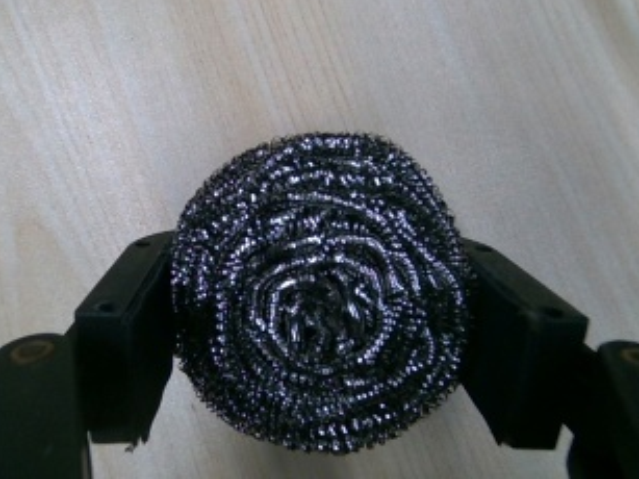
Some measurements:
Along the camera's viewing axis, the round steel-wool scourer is 6.1 centimetres out.
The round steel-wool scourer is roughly 4.2 centimetres across.
